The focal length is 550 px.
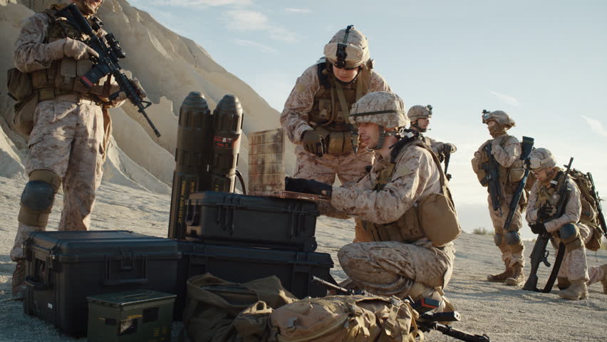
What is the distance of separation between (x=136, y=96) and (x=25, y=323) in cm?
233

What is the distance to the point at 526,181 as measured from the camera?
899 cm

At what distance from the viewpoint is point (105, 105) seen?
4844 mm

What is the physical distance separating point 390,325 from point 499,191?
6293 mm

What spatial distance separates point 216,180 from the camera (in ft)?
16.3

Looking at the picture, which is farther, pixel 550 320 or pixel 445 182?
pixel 550 320

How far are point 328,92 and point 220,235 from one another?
2.11 m

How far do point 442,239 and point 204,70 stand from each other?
1038 inches

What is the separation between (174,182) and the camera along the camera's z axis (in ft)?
16.5

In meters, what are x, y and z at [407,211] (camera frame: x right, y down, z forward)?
(0.72, 0.28, 3.77)

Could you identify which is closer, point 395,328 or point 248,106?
point 395,328

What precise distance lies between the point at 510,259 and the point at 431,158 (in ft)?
16.4

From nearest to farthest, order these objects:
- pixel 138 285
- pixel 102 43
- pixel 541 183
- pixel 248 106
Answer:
pixel 138 285 → pixel 102 43 → pixel 541 183 → pixel 248 106

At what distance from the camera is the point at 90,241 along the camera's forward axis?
310cm

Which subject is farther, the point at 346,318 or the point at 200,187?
the point at 200,187

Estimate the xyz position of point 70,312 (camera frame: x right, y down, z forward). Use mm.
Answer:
(-1271, 773, 2980)

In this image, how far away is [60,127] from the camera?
4281mm

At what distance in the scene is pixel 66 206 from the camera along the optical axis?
4426mm

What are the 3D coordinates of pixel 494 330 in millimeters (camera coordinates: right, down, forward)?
(1520, 1266, 4336)

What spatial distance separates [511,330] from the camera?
4406mm

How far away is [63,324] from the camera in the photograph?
3000mm

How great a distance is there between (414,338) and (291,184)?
1459 millimetres

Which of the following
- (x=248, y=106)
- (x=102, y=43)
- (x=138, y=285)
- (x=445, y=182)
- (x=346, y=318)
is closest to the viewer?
(x=346, y=318)
